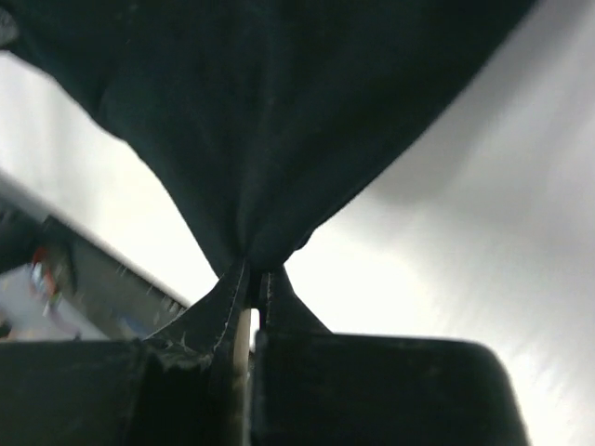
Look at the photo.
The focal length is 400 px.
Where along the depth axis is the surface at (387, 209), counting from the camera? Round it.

It's 19 centimetres away.

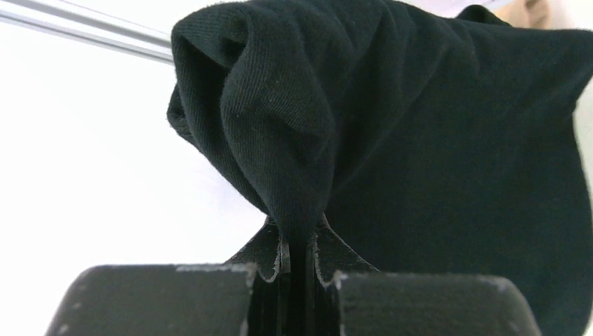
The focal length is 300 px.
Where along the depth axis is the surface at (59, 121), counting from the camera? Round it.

It's 33 centimetres away.

